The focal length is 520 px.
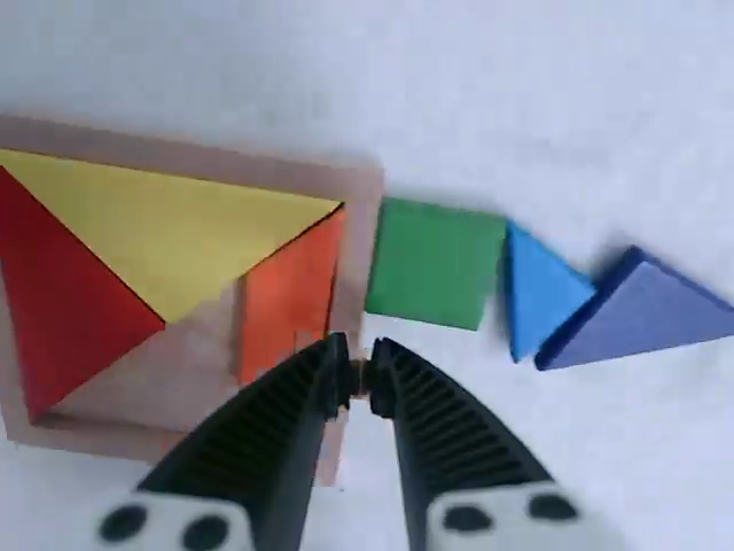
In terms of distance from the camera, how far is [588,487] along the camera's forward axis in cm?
21.0

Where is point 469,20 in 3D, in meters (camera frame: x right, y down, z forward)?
(0.030, -0.067, 0.142)

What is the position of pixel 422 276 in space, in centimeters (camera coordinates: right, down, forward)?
(2.0, 0.3, 16.9)

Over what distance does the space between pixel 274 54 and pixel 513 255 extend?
0.094 meters

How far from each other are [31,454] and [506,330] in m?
0.197

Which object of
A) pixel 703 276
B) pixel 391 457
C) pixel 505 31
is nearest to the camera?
pixel 505 31

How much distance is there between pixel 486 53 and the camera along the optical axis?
0.146 metres

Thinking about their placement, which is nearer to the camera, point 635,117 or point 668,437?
point 635,117

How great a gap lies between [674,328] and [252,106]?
152mm

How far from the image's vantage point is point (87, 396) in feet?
0.646

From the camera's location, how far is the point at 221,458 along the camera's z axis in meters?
0.089

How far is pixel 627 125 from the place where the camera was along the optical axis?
0.503 ft

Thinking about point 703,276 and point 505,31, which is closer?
point 505,31

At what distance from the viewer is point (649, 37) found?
142 mm

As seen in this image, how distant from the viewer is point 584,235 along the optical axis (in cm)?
17.0

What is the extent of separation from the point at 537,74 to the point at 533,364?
97mm

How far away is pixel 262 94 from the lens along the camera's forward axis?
15.2 cm

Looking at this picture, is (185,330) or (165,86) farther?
(185,330)

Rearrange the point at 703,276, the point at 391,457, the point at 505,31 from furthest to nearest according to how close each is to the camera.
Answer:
the point at 391,457 → the point at 703,276 → the point at 505,31

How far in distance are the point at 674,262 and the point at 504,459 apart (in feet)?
0.398

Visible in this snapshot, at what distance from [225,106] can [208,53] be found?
0.58 inches

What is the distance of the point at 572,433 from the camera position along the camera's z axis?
197mm

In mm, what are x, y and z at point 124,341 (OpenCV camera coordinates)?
(-81, 25, 179)
